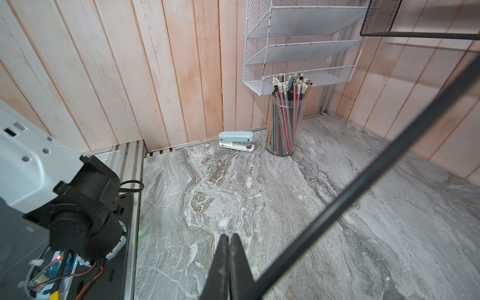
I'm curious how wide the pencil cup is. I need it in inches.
3.2
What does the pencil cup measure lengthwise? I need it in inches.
5.7
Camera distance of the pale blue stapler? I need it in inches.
18.9
